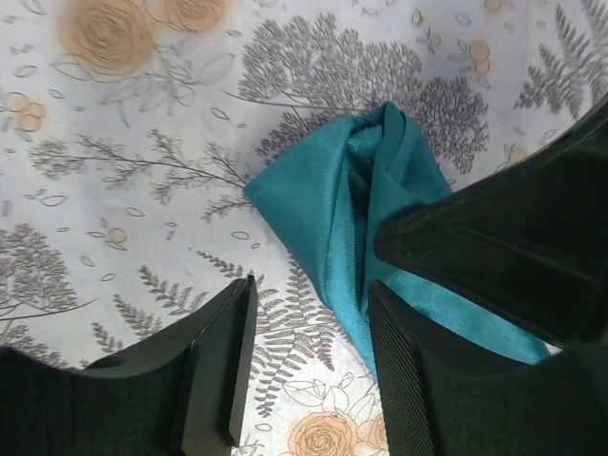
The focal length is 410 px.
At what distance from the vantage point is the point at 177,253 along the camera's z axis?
0.669 feet

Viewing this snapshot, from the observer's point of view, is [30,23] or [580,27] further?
[580,27]

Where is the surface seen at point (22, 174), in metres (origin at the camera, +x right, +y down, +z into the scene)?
(-0.129, -0.025, 0.189)

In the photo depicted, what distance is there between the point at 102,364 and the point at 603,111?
0.448 ft

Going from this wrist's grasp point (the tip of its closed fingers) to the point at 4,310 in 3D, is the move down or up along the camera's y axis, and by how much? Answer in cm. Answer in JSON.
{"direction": "down", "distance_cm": 1.9}

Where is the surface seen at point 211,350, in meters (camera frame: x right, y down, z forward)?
(-0.020, 0.026, 0.088)

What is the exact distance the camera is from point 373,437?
0.236 m

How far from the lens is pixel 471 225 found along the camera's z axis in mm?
145

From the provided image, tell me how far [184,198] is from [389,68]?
120mm

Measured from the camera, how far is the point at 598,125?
0.111 meters

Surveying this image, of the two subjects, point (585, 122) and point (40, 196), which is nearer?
point (585, 122)

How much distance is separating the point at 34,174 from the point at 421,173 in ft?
0.585

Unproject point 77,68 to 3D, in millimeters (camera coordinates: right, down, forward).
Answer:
(-101, -71, 185)

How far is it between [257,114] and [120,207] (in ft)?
0.261

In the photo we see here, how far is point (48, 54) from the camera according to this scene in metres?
0.183

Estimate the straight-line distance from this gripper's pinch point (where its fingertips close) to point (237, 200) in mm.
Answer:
73

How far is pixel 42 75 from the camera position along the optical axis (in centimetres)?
18.4

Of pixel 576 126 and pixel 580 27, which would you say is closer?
pixel 576 126

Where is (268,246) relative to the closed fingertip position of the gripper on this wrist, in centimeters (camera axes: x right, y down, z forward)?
(-2.0, -1.1, 6.0)

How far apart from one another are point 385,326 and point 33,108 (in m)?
0.181

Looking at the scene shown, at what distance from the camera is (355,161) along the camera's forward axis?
0.602ft

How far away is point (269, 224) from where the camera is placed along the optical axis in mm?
194

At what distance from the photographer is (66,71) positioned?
185 mm

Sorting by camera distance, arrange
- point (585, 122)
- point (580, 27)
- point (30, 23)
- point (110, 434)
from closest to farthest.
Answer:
point (110, 434) < point (585, 122) < point (30, 23) < point (580, 27)

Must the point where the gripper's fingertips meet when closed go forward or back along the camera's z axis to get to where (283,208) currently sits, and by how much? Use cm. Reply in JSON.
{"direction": "forward", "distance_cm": 3.4}

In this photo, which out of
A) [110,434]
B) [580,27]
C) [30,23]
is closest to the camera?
[110,434]

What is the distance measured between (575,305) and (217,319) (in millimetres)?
111
